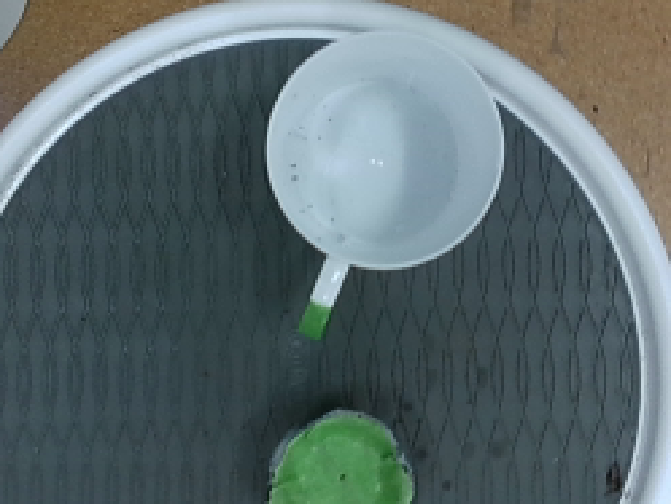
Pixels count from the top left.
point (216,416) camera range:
0.330 metres
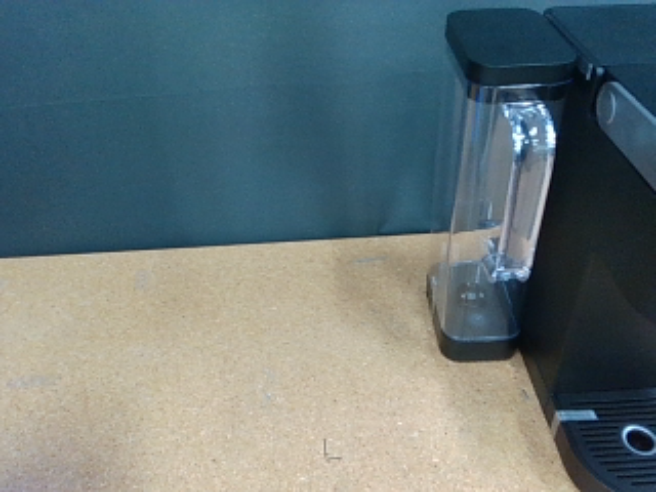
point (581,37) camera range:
0.472 metres
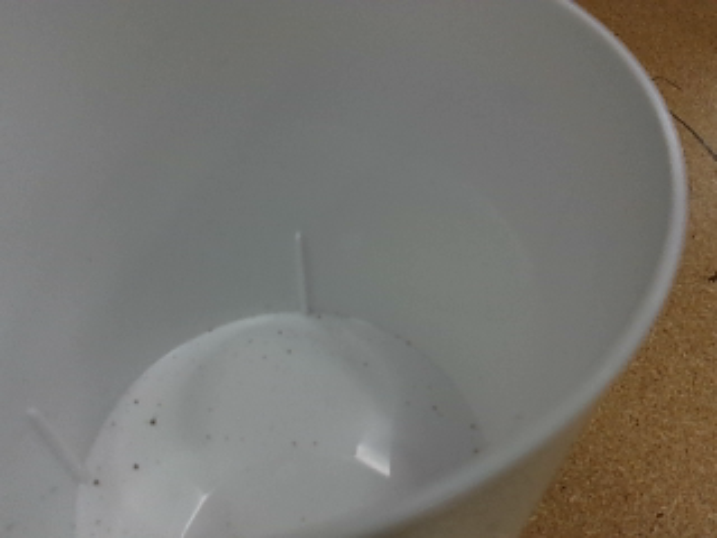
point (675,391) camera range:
0.291 metres
